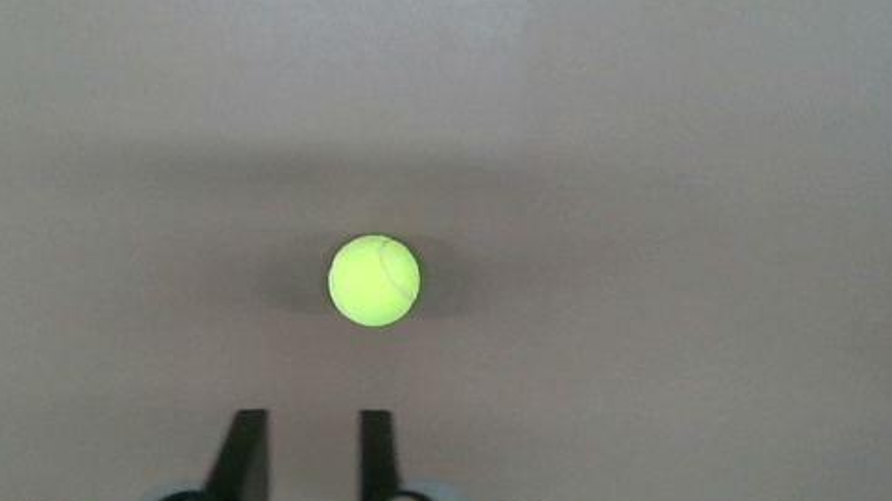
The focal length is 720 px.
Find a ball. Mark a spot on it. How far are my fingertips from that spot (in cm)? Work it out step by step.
Where the fingertips would meet: pixel (311, 451), depth ≈ 16.4 cm
Ball: pixel (373, 269), depth ≈ 47.1 cm
Ahead = object depth − fingertip depth = 47.1 − 16.4 = 30.7 cm
Right of the fingertips ≈ 2.2 cm
Down from the fingertips ≈ -0.4 cm
Total distance = √(ahead² + right² + down²) = √(30.7² + 2.2² + (-0.4)²) = 30.8 cm
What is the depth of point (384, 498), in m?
0.12
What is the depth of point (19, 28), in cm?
51.1
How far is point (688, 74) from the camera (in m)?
0.51
